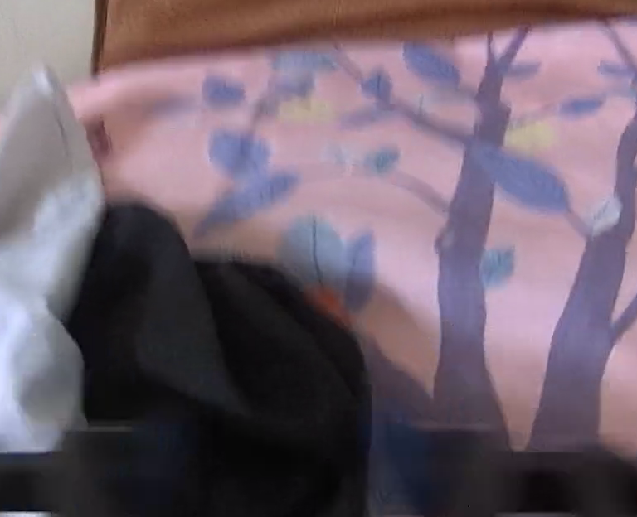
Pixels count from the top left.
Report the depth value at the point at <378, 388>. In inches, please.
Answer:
Close to 6.9 in.
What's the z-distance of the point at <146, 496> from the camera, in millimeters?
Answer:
I'd say 73 mm.
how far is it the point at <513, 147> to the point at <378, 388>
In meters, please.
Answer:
Estimated: 0.128 m.
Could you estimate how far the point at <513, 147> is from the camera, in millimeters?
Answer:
249 mm.
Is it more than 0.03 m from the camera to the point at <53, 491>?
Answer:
Yes
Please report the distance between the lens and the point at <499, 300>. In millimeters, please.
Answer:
Its depth is about 190 mm.
